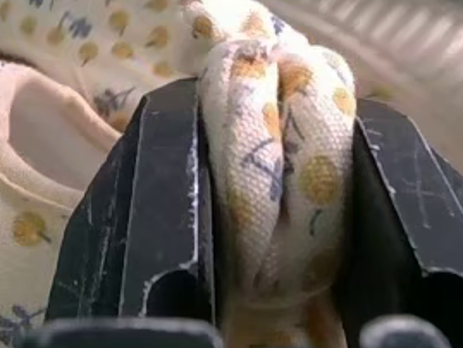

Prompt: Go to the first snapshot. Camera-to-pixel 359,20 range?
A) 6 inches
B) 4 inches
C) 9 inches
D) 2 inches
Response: A

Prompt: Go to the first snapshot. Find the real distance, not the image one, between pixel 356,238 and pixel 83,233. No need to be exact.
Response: 1 inch

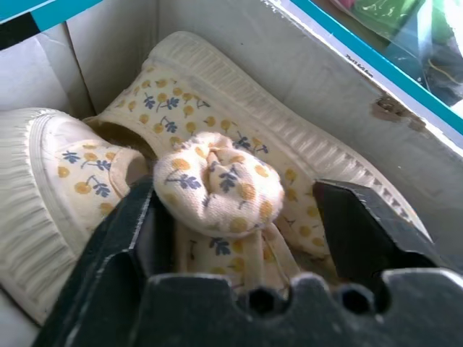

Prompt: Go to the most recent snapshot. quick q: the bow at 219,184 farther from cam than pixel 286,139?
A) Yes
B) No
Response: B

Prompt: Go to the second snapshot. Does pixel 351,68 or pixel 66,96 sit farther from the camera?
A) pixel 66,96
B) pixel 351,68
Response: A

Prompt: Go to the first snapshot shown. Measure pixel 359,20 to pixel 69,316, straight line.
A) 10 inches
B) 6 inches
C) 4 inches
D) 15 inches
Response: C

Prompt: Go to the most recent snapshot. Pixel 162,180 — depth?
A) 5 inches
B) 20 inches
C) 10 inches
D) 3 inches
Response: D

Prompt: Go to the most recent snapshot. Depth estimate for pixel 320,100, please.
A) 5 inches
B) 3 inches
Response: A

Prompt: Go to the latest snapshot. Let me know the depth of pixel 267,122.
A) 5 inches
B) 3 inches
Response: A

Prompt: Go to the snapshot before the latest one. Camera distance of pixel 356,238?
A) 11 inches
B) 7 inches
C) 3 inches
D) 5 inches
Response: C

